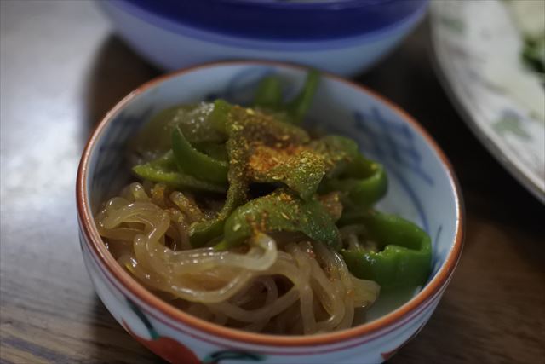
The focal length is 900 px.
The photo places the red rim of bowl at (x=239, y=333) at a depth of 0.229 m.
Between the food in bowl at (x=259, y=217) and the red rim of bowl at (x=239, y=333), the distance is 0.039 m.
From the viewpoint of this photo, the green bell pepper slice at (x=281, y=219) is 0.257 m away.
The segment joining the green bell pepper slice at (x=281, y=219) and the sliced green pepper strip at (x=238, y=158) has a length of 0.030 m.
